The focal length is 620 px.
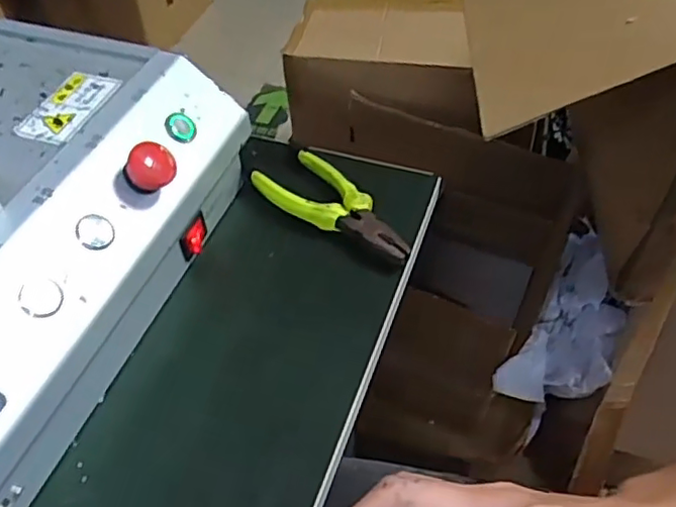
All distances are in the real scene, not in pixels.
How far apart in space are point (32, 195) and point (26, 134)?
5.8cm

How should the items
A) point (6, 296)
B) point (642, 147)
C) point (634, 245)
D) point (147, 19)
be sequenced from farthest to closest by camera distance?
point (147, 19)
point (634, 245)
point (642, 147)
point (6, 296)

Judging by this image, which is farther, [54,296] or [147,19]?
[147,19]

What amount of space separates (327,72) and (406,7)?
184 mm

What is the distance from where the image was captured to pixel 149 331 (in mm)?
431

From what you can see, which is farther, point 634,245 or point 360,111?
point 360,111

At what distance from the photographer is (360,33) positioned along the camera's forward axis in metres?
1.117

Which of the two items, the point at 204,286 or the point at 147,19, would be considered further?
the point at 147,19

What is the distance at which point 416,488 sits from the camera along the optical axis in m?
0.255

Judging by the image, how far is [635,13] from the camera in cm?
81.3

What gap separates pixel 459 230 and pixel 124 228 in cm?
74.0

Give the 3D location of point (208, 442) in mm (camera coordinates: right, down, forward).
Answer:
(-80, 117, 381)

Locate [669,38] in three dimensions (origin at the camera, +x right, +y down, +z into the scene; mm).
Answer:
(466, -302, 870)

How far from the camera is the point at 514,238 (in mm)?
971

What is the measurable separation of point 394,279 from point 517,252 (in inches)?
23.25

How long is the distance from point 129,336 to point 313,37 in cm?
81.9

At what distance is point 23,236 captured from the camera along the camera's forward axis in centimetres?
33.3

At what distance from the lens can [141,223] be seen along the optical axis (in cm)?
37.7

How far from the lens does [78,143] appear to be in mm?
378

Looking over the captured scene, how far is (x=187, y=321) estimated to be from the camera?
1.443ft

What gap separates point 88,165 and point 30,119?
6.1 cm

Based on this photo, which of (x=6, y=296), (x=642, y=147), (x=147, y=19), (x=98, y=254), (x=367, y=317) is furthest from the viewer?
(x=147, y=19)

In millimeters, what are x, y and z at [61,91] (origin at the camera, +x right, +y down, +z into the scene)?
(-184, -108, 412)
